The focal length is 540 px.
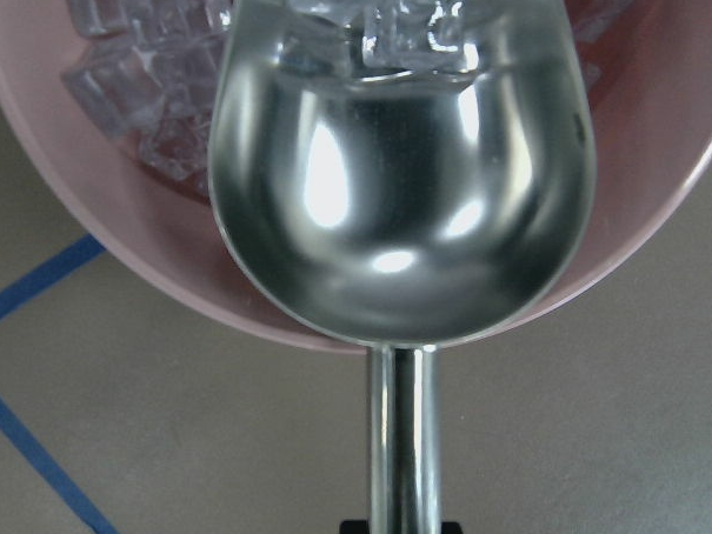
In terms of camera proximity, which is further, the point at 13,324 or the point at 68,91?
the point at 13,324

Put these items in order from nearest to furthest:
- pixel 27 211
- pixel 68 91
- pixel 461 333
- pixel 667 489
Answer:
1. pixel 461 333
2. pixel 68 91
3. pixel 27 211
4. pixel 667 489

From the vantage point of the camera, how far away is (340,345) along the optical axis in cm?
14.9

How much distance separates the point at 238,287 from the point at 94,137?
0.199 ft

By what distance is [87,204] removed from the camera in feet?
0.458

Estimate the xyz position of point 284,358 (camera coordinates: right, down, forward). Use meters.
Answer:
(-0.033, 0.042, 0.251)

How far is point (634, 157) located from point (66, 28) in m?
0.171

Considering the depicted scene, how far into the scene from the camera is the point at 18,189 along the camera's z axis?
226 millimetres

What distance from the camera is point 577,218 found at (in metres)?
0.138

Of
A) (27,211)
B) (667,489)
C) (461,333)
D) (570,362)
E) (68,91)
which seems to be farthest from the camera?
(667,489)

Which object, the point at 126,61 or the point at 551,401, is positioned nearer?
the point at 126,61

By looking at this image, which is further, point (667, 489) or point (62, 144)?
point (667, 489)

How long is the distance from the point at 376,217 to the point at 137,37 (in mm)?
91

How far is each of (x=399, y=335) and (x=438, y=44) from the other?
0.075m

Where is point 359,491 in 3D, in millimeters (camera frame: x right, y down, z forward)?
(2, 110, 269)

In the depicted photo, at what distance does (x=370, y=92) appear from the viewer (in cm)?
14.0

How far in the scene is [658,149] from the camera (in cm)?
15.8

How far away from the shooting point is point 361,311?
0.131 m

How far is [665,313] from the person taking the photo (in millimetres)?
260

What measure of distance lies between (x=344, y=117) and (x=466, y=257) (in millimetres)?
47

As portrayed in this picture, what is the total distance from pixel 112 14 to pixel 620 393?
0.267 metres

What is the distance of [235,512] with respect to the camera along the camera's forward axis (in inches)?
10.50

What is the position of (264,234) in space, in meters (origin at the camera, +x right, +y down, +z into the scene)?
(-0.023, -0.008, 0.135)
